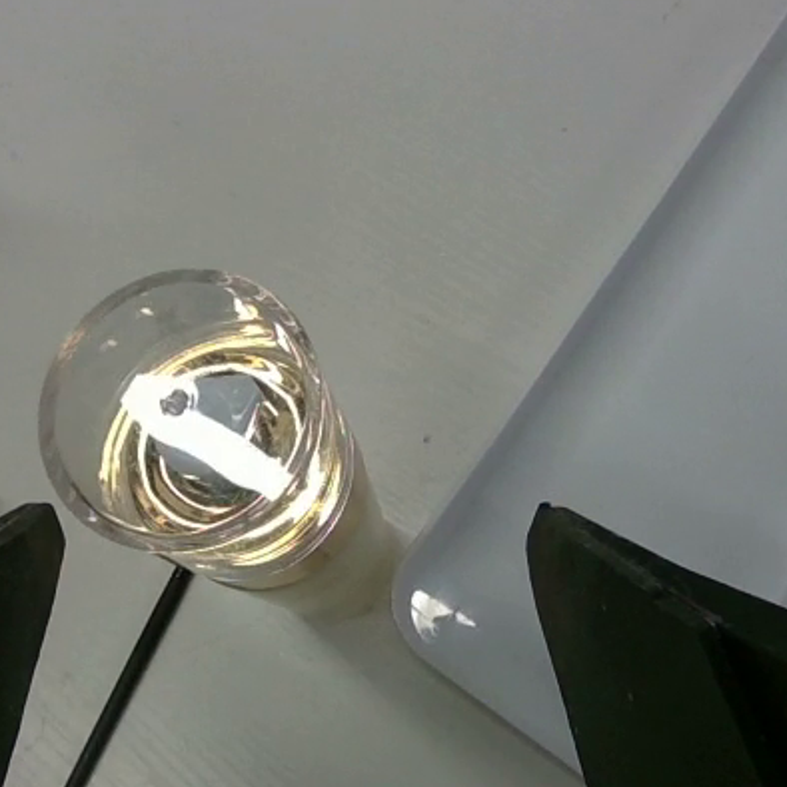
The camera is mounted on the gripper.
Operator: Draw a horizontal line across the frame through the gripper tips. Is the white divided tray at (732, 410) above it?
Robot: Yes.
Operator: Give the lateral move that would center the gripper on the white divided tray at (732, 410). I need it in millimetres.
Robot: 143 mm to the right, roughly.
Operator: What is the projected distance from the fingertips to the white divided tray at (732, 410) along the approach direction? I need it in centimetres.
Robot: Estimated 8.6 cm.
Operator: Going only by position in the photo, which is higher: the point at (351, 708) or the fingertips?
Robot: The fingertips are higher in the photo.
